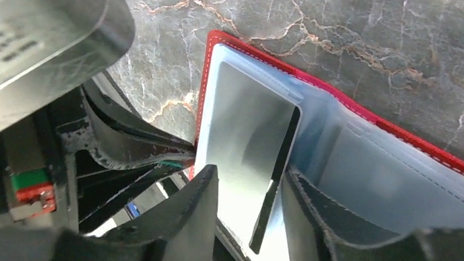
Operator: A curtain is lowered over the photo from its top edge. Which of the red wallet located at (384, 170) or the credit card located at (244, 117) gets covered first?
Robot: the credit card
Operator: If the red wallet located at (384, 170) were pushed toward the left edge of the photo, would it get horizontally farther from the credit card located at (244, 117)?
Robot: no
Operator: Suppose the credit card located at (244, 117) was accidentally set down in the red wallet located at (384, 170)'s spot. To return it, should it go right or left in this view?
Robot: left
